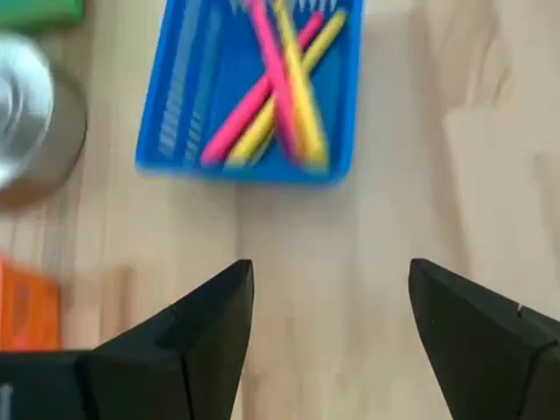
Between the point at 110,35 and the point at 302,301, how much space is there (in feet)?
0.831

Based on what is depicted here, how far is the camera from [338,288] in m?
0.222

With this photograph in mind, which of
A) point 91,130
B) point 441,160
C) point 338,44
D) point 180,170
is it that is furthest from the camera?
point 91,130

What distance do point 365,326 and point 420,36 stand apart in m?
0.194

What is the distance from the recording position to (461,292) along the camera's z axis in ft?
0.260

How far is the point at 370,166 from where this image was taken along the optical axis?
236mm

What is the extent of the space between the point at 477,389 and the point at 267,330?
16.4 cm

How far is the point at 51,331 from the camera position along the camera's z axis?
238mm

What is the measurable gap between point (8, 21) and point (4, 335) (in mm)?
241

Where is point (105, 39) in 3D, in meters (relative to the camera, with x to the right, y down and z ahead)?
(-0.136, -0.134, 0.303)

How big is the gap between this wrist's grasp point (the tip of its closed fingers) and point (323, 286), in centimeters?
11.9

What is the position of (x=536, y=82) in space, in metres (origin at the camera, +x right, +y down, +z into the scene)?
(0.162, -0.081, 0.228)

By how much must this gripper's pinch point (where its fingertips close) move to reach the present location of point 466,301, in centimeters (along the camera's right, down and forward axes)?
(2.2, -0.1, -3.4)

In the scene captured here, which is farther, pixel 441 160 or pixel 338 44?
pixel 338 44

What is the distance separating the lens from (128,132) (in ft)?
0.910

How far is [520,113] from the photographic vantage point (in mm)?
225

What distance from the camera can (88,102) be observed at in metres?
0.291

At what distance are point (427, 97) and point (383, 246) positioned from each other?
0.335 feet

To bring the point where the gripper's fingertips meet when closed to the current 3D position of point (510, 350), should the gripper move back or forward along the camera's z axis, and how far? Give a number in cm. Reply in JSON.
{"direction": "back", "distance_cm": 4.7}

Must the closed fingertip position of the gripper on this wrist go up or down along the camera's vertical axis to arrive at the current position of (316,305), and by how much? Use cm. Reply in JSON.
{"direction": "down", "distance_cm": 3.6}

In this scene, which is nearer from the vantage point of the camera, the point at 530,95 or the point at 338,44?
the point at 530,95

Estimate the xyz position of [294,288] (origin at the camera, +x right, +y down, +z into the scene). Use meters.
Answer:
(0.009, 0.047, 0.227)

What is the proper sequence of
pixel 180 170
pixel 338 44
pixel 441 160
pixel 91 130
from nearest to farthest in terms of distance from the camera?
pixel 180 170 < pixel 441 160 < pixel 338 44 < pixel 91 130

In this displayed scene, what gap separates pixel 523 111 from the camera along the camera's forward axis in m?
0.226

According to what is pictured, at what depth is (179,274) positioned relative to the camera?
0.799ft

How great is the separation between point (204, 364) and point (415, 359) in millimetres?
173
